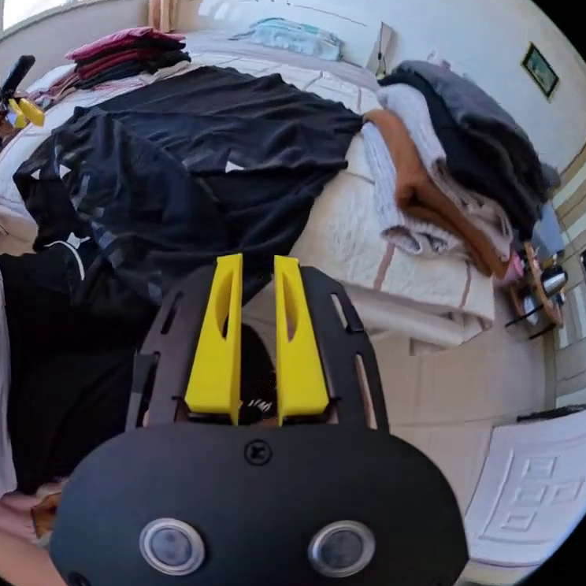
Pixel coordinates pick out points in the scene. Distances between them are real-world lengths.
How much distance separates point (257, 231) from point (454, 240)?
0.344m

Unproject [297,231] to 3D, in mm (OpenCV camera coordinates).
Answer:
(8, -93, 325)

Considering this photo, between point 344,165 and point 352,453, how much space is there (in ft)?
1.396

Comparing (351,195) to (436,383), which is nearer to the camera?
(351,195)

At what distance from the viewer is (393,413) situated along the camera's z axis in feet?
3.242

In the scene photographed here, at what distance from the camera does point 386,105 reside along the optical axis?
381mm

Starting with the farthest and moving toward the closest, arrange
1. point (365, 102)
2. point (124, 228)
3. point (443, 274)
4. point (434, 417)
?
point (434, 417)
point (365, 102)
point (443, 274)
point (124, 228)

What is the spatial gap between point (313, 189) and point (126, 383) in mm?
388

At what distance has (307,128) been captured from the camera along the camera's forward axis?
14.78 inches

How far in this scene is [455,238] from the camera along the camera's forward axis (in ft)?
1.086

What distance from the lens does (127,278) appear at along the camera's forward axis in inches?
10.18

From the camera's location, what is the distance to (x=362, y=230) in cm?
35.5

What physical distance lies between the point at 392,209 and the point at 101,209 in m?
0.512

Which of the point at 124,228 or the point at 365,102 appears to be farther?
the point at 365,102

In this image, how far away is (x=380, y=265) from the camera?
1.216 feet

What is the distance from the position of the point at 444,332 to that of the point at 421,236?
0.329 metres

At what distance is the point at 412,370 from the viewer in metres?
1.110

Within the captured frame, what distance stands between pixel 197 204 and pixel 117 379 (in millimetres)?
278

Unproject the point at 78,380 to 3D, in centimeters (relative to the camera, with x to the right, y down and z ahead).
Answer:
(-27.8, 12.0, 18.6)

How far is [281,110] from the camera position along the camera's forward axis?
43.9 centimetres

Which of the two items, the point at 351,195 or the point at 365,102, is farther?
the point at 365,102

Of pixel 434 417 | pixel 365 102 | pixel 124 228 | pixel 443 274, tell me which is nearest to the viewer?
pixel 124 228

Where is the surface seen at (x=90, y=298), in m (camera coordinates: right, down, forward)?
(-0.276, 0.010, 0.220)
